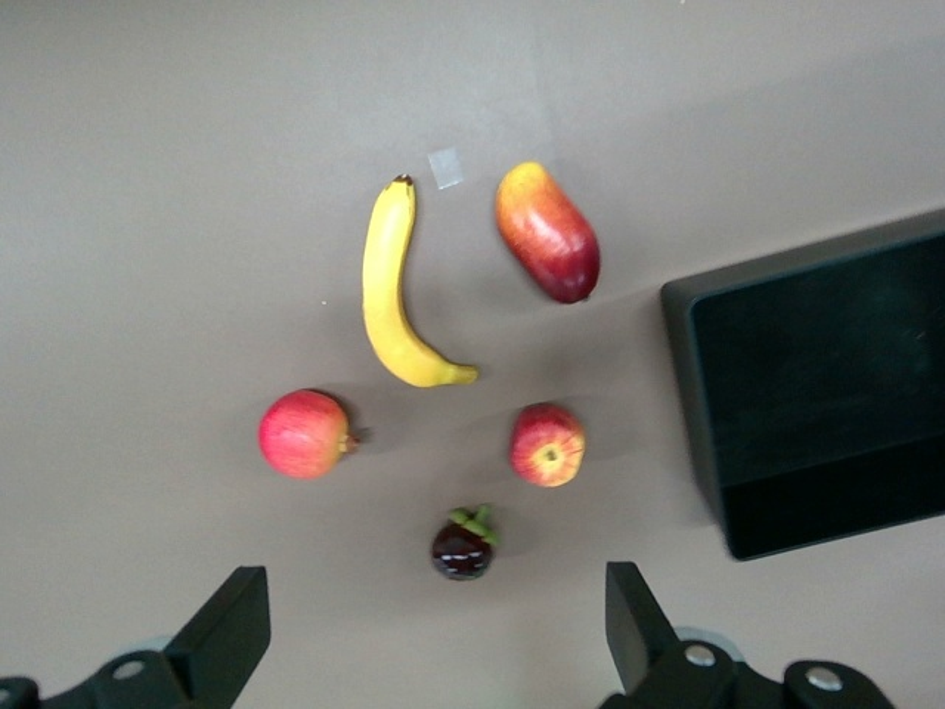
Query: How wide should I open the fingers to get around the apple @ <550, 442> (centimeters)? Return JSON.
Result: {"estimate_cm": 6.6}
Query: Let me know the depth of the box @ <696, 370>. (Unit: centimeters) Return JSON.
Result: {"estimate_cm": 45.0}
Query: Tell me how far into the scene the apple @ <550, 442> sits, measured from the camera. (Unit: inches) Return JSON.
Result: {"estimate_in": 19.6}
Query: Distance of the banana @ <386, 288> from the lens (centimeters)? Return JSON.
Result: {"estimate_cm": 48.5}
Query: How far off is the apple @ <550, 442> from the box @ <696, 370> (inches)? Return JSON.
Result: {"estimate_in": 5.3}
